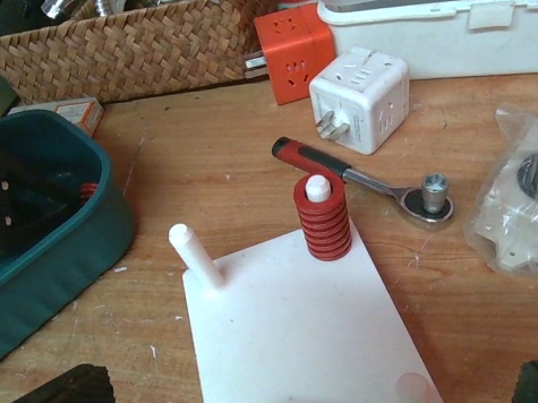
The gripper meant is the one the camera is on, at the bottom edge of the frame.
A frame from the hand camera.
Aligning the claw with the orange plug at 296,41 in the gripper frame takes 2 centimeters left and 5 centimeters up.
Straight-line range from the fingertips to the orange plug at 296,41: 33 centimeters.
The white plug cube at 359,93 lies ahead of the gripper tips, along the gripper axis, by 25 centimeters.
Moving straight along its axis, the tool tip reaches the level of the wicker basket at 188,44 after 35 centimeters.
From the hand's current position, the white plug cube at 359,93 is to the right.
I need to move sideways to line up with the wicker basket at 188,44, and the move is 12 centimeters left.
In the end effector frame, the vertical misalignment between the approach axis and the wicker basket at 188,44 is 5 centimeters up.
